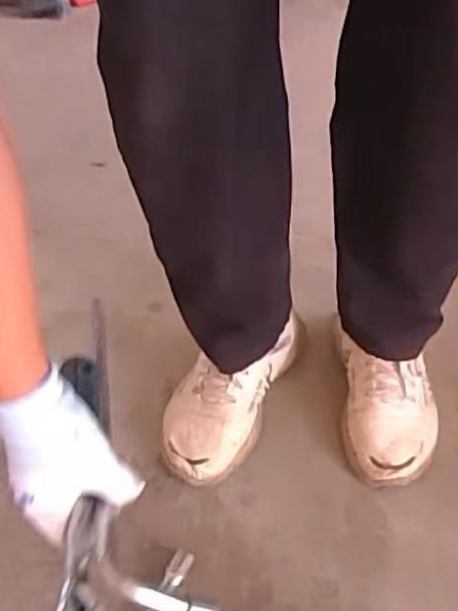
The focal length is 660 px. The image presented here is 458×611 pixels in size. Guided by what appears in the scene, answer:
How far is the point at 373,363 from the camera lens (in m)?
0.689

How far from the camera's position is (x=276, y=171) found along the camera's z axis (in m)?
0.582

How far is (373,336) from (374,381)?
57 mm

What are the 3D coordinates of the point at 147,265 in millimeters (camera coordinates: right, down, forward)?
(-113, -55, 934)

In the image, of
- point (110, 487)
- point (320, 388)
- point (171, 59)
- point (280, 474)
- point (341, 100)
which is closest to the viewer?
point (171, 59)

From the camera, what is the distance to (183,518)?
2.129 ft

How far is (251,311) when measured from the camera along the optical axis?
62.5 cm

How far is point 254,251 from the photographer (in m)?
0.594

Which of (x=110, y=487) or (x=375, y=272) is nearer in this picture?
(x=110, y=487)

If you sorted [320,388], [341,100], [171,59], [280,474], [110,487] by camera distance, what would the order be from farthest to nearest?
[320,388] → [280,474] → [341,100] → [110,487] → [171,59]

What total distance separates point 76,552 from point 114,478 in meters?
0.061

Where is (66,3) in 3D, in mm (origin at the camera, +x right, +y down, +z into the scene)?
(-401, -747, 1708)

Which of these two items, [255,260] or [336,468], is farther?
[336,468]

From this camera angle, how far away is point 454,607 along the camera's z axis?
22.69 inches

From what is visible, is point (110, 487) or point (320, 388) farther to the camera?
point (320, 388)

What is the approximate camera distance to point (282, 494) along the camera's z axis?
0.671 meters

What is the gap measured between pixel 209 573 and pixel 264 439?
0.548ft

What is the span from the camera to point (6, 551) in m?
0.634

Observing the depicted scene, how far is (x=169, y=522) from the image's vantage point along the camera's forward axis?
65.3cm

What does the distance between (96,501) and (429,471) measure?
0.365 m

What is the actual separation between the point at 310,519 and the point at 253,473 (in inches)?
3.11

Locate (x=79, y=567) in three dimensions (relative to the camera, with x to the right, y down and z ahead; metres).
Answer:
(-0.111, 0.195, 0.482)

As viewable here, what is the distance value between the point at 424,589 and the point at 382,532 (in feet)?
0.219
